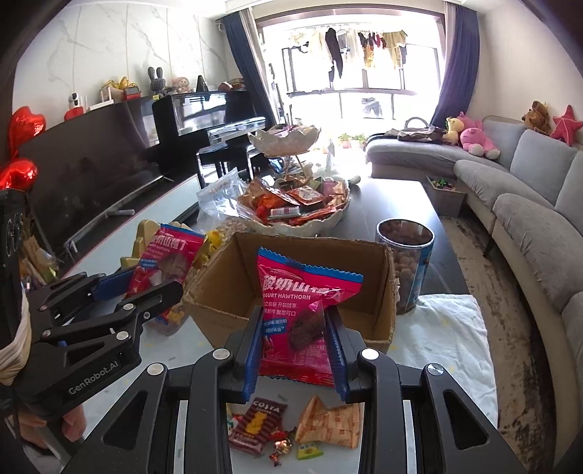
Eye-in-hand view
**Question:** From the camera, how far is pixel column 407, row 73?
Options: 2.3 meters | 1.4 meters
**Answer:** 2.3 meters

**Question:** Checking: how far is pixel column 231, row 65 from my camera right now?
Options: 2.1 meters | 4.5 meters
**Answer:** 2.1 meters

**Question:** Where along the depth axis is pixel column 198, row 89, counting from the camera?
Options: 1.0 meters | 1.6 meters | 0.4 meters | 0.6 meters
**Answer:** 1.6 meters

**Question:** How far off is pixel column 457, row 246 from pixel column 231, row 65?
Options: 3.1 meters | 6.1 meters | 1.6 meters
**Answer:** 3.1 meters

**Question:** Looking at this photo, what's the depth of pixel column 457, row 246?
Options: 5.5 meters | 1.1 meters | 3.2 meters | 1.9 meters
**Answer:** 1.1 meters

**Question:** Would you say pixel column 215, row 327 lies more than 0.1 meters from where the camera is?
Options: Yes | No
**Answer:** Yes

